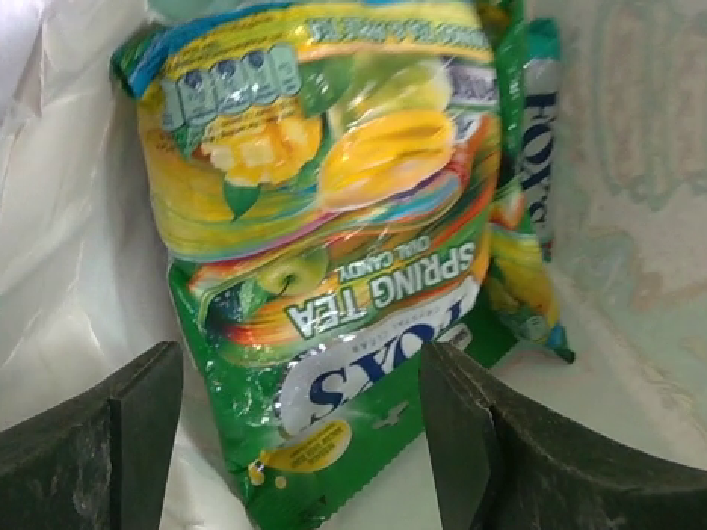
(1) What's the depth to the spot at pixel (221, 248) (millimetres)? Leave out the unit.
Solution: 157
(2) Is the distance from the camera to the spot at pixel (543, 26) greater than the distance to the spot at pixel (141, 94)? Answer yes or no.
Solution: Yes.
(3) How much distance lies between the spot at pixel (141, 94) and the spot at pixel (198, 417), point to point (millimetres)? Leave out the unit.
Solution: 96
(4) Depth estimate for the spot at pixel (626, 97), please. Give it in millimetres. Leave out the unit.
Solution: 250
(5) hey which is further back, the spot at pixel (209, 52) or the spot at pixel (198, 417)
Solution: spot at pixel (198, 417)
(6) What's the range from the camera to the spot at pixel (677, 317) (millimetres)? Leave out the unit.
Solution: 224
